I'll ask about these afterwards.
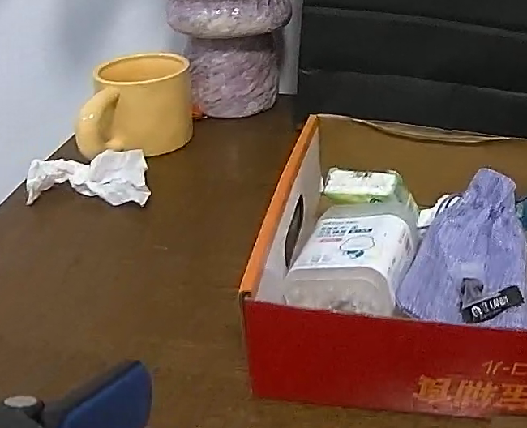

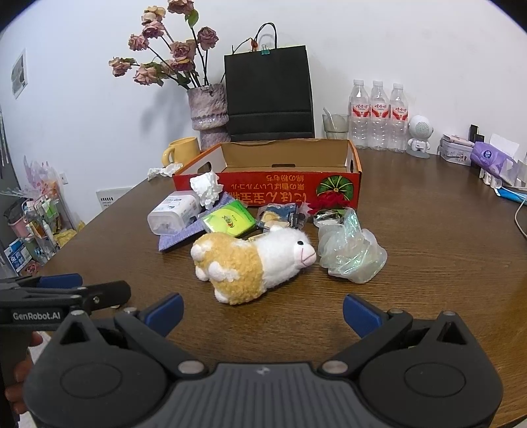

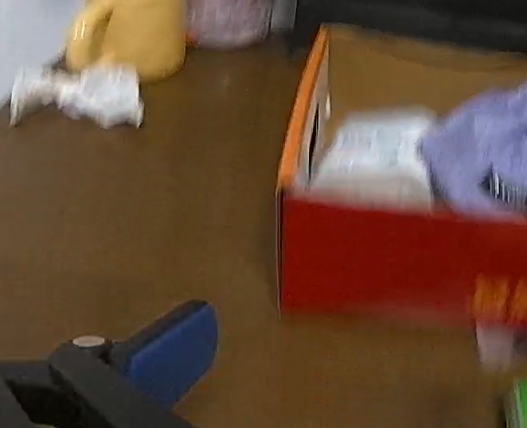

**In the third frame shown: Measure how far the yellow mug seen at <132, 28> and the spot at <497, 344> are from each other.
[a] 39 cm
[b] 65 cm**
a

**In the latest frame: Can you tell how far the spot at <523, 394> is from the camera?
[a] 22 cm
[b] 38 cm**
a

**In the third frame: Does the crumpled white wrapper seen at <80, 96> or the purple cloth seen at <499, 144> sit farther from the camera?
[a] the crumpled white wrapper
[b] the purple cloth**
a

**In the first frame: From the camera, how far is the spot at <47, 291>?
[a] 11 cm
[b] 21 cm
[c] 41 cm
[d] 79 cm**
c

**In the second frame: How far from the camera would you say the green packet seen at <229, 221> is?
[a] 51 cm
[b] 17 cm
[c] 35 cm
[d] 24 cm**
c

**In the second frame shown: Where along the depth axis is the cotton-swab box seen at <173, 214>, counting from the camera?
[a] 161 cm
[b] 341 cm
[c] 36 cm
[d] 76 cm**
c

